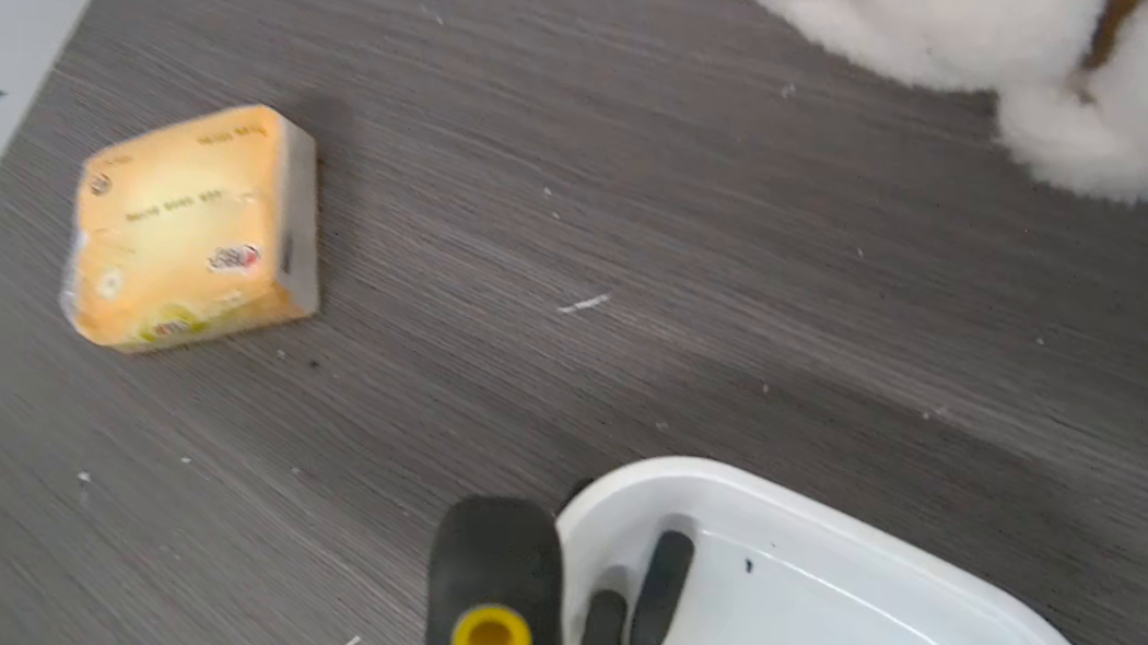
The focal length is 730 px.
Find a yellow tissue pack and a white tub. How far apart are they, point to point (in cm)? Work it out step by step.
Yellow tissue pack: pixel (196, 200), depth ≈ 37.5 cm
White tub: pixel (838, 642), depth ≈ 25.9 cm
Offset across the image ≈ 32.1 cm
Depth offset = 37.5 − 25.9 = 11.6 cm
Total distance = √(offset across the image² + depth offset²) = √(32.1² + 11.6²) = 34.1 cm
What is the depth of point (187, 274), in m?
0.36
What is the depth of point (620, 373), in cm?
31.7
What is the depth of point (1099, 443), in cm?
24.9
